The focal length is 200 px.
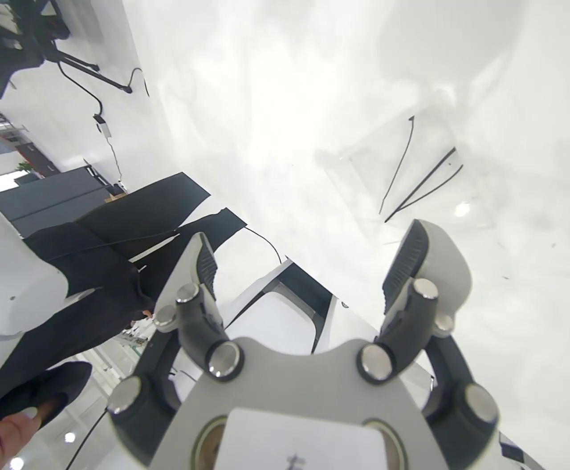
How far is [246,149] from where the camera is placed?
286 millimetres

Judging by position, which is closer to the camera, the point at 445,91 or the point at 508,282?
the point at 445,91

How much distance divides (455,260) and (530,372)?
0.292 meters

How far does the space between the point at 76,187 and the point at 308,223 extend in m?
5.222

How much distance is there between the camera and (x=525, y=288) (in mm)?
179

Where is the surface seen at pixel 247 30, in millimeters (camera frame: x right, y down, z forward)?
(-53, -183, 192)

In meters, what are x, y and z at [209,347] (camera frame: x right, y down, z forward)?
(-0.029, 0.040, 0.062)

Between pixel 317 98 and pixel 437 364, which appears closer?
pixel 437 364

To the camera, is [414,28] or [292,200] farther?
[292,200]

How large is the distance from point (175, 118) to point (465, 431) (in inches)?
17.71

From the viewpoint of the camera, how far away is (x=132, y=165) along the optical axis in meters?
2.730

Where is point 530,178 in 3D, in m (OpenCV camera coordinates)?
(0.160, -0.029, 0.139)

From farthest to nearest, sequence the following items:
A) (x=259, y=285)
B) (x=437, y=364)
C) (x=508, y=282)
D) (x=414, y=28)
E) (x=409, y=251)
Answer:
(x=259, y=285) > (x=508, y=282) > (x=414, y=28) > (x=409, y=251) > (x=437, y=364)

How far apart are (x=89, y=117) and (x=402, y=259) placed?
4019 millimetres

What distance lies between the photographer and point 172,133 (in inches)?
14.72

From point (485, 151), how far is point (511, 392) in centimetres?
32.0

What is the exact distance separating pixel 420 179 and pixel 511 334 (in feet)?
0.655

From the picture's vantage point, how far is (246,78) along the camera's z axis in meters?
0.221

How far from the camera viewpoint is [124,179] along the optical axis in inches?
130.06

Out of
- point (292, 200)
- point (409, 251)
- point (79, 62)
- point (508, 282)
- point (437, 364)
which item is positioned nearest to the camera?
point (437, 364)

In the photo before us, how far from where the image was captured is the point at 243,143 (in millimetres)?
282

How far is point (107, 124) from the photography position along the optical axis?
246.2cm

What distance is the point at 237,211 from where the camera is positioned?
1.318ft
